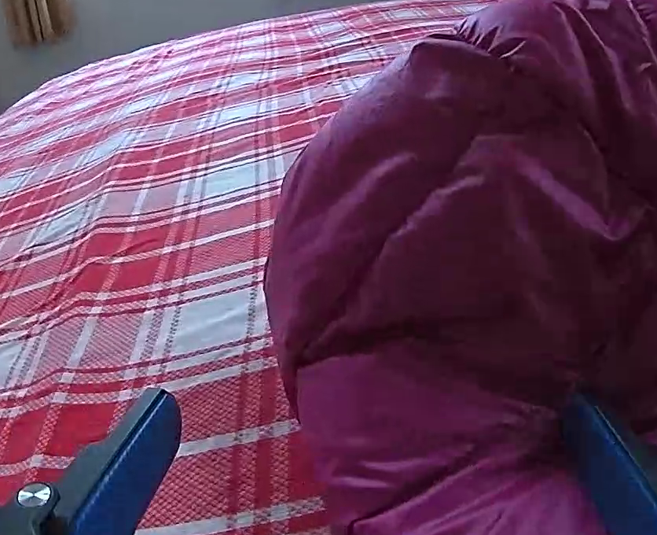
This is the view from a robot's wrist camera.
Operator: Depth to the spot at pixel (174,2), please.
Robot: Around 1.868 metres
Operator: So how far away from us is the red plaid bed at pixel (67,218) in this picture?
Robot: Around 0.408 metres
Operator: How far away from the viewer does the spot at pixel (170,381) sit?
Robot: Around 0.234 metres
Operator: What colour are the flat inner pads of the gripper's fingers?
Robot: Dark blue
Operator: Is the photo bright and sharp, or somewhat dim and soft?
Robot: Somewhat dim and soft
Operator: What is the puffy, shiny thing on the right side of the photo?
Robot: A puffy padded fabric item, like a down jacket
